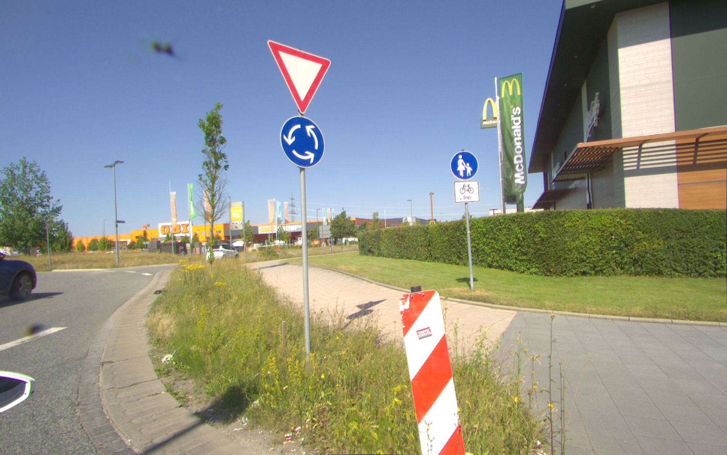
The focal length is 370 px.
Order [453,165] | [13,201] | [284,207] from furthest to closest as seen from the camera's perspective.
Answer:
[284,207] → [13,201] → [453,165]

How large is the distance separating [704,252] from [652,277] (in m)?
1.09

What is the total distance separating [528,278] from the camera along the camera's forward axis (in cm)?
987

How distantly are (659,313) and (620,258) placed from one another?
13.0ft

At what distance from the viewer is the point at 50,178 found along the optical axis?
135ft

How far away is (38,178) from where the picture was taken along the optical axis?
40327 mm

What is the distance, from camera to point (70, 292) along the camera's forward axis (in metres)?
10.5

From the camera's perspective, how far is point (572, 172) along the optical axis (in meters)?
19.1

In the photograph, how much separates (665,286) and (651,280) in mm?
647

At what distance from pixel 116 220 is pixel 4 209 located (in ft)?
78.8

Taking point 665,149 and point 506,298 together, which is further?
point 665,149

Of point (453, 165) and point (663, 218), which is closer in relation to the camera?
point (453, 165)

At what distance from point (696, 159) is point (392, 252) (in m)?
12.6

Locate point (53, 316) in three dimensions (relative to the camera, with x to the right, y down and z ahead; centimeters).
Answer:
(-587, 149, 704)

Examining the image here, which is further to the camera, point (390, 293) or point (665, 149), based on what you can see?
point (665, 149)

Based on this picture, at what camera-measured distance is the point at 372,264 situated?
15998 mm

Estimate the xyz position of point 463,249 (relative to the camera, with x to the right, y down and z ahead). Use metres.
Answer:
(3.61, 0.53, 13.50)

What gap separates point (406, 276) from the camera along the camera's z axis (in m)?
11.2

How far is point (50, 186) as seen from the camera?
42236mm

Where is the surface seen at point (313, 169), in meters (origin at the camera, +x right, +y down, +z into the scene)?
(-0.63, -0.78, 4.65)

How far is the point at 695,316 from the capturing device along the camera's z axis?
534 centimetres

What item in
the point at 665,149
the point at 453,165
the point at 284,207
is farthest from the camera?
the point at 284,207

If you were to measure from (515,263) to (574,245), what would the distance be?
5.92ft
